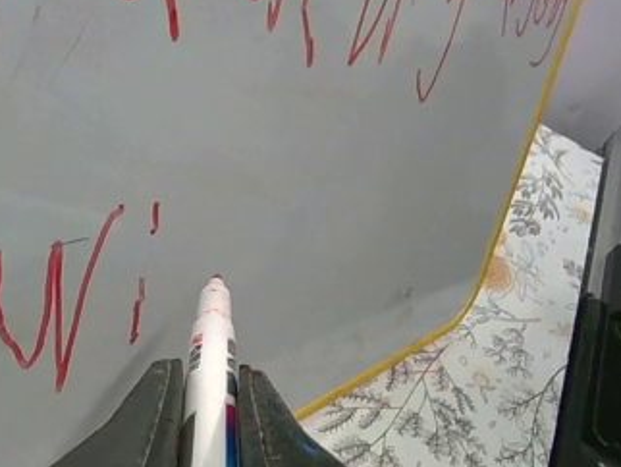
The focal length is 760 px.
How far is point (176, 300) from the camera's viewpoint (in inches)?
8.29

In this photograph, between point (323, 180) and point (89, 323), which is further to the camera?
point (323, 180)

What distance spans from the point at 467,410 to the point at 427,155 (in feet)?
0.507

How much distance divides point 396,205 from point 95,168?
156 millimetres

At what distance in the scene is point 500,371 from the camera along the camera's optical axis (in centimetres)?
42.6

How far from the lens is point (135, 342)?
8.01 inches

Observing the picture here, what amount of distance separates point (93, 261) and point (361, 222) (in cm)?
12.8

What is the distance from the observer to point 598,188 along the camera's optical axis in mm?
639

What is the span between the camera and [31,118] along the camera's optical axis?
0.149 metres

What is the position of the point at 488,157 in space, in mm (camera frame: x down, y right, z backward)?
(-34, 79, -357)

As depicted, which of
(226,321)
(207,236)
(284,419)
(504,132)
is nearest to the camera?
(284,419)

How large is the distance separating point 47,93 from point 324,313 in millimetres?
163

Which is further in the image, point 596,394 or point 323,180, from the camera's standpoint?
point 596,394

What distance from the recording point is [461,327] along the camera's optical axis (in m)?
0.441

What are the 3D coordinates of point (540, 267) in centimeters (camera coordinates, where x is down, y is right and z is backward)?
(2.3, 14.9, -51.6)

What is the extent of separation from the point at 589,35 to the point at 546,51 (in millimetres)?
361

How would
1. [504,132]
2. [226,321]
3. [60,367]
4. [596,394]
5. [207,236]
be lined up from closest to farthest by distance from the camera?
[226,321]
[60,367]
[207,236]
[504,132]
[596,394]

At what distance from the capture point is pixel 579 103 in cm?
71.6

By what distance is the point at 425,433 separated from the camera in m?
0.371

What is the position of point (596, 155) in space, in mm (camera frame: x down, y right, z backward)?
(-64, 236, -668)

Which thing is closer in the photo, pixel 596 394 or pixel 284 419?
pixel 284 419

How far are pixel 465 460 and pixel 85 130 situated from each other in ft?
0.902

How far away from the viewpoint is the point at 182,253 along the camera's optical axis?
205 millimetres
